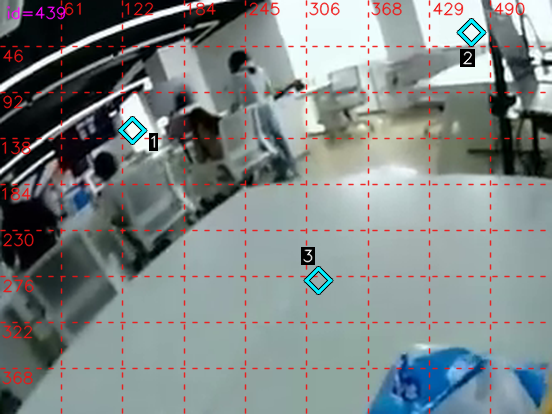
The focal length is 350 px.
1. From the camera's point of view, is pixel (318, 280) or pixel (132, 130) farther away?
Pixel (132, 130)
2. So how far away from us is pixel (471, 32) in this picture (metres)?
3.45 m
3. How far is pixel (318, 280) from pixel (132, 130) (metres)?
6.17 m
